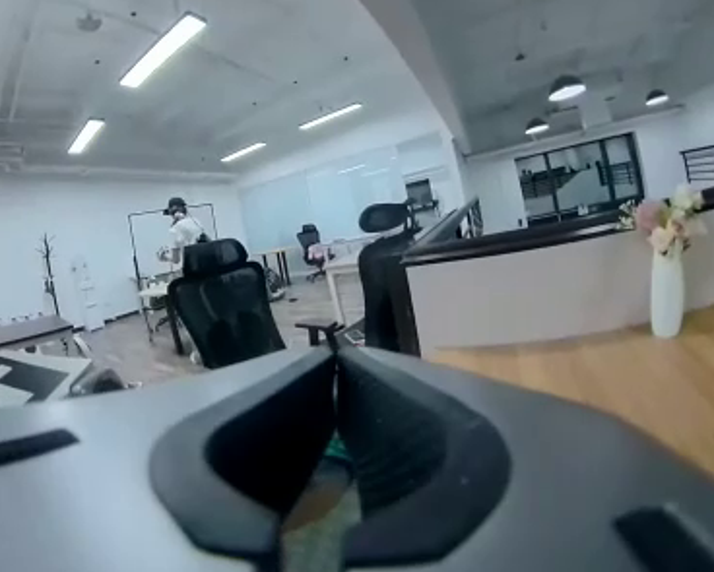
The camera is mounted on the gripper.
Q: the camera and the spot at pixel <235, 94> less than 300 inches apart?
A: Yep
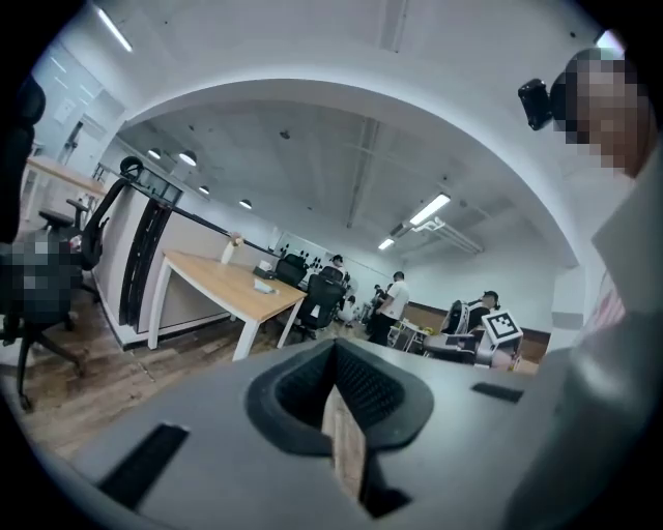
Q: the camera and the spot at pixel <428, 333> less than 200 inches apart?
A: Yep
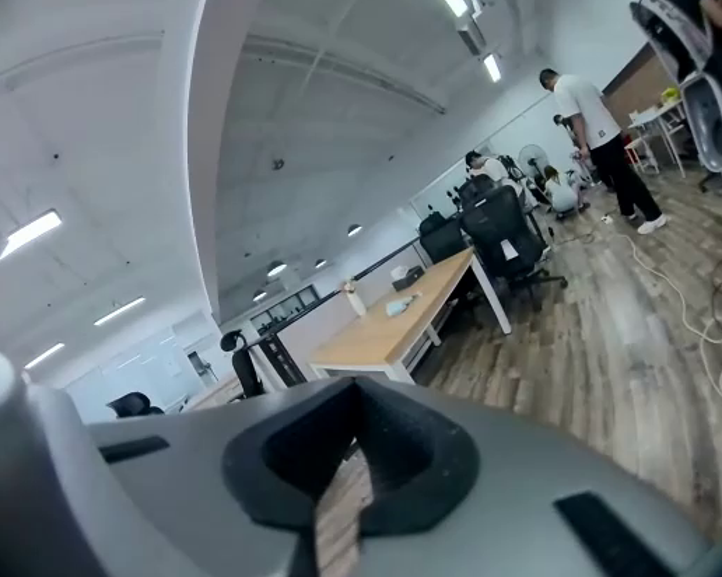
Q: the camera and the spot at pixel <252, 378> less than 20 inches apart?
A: Nope
